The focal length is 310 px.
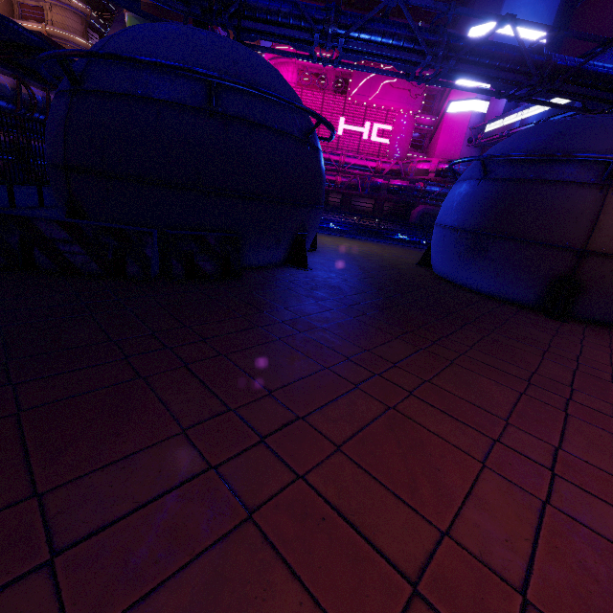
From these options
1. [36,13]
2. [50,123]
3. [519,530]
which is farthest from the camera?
[36,13]

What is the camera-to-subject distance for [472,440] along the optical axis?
287cm

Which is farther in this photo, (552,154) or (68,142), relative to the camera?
(552,154)

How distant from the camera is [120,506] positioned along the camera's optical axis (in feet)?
5.96

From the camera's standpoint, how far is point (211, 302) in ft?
16.9

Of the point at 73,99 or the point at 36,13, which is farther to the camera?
the point at 36,13

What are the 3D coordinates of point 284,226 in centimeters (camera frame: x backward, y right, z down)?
(-777, -55, -203)

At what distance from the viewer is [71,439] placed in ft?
7.22

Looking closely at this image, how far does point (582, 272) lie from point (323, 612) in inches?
362

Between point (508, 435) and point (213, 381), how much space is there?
2.97 meters

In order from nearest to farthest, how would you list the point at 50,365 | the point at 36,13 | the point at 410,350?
1. the point at 50,365
2. the point at 410,350
3. the point at 36,13

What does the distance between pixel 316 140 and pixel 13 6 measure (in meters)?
70.4

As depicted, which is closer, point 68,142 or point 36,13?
point 68,142

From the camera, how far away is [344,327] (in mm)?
5020

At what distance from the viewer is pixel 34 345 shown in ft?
10.5

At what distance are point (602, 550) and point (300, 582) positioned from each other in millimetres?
2045

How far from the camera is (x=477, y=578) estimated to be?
5.74 ft

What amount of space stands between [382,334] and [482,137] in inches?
1553

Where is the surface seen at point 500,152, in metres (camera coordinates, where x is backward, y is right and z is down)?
(-9.18, 5.81, -4.60)

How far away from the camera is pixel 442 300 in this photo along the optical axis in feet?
25.3

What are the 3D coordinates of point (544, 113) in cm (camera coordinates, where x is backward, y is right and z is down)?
(-2512, 1951, -1582)

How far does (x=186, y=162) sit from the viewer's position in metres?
6.19

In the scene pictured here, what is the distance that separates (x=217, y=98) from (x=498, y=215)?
763 centimetres
